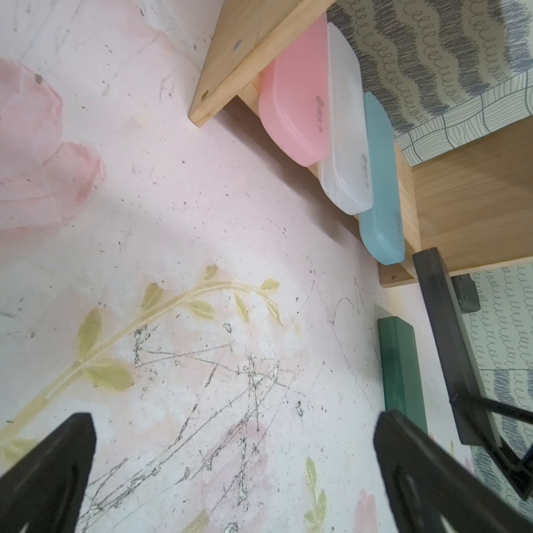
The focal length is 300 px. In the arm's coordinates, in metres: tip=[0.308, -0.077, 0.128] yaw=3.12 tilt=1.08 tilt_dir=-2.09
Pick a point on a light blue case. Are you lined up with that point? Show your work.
Light blue case: pixel (381, 226)
Going straight down, the gripper lands at: (106, 416)
Error right in the picture ≈ 0.221 m
Error up in the picture ≈ 0.162 m
Picture right, in the arm's axes = (cos(yaw), sin(yaw)) = (cos(3.12), sin(3.12)) = (-1.000, 0.022)
Picture up, in the arm's axes = (-sin(yaw), cos(yaw)) = (-0.022, -1.000)
Move = error right × picture right + error up × picture up = 0.221 × (-1.000, 0.022) + 0.162 × (-0.022, -1.000) = (-0.225, -0.157) m
Goal = tip + move = (0.308, -0.077) + (-0.225, -0.157) = (0.083, -0.234) m
Distance to move = √((-0.225)² + (-0.157)²) = 0.274 m
Lined up (within 0.02 m)? 0.274 ≥ 0.02, so no
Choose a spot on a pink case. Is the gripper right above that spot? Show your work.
Pink case: pixel (295, 89)
Going straight down, the gripper lands at: (106, 416)
Error right in the picture ≈ 0.078 m
Error up in the picture ≈ 0.223 m
Picture right, in the arm's axes = (cos(yaw), sin(yaw)) = (cos(3.12), sin(3.12)) = (-1.000, 0.022)
Picture up, in the arm's axes = (-sin(yaw), cos(yaw)) = (-0.022, -1.000)
Move = error right × picture right + error up × picture up = 0.078 × (-1.000, 0.022) + 0.223 × (-0.022, -1.000) = (-0.083, -0.221) m
Goal = tip + move = (0.308, -0.077) + (-0.083, -0.221) = (0.225, -0.298) m
Distance to move = √((-0.083)² + (-0.221)²) = 0.236 m
Lined up (within 0.02 m)? 0.236 ≥ 0.02, so no
